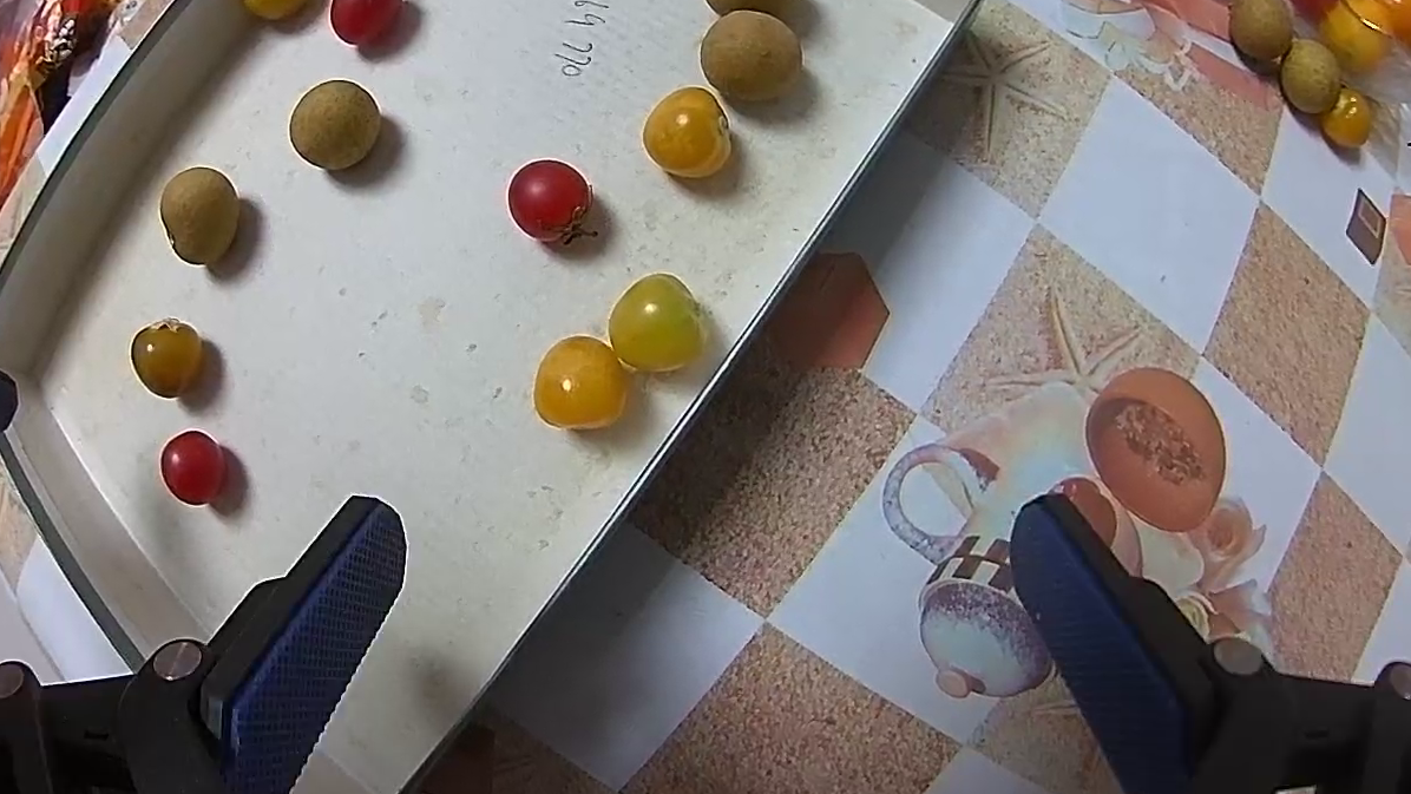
Prompt: If a spotlight sweeping sideways lit the small red tomato at 549,197 first and then the red cherry tomato at 189,463, which way was it moving, right or left?
Response: left

Prompt: If crop_x is updated from the red cherry tomato at 189,463's center x to the small red tomato at 549,197's center x, does the crop move toward the right or left?
Response: right

